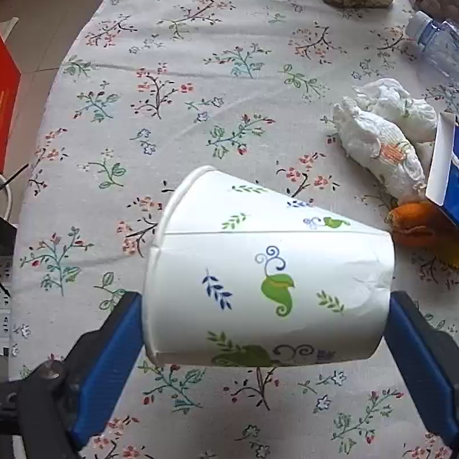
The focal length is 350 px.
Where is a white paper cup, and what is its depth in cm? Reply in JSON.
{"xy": [262, 280], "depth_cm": 10.9}
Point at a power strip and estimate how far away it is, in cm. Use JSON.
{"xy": [1, 298], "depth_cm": 40.2}
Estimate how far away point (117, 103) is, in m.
0.26
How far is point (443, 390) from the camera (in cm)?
6.7
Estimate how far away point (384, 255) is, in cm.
11.4
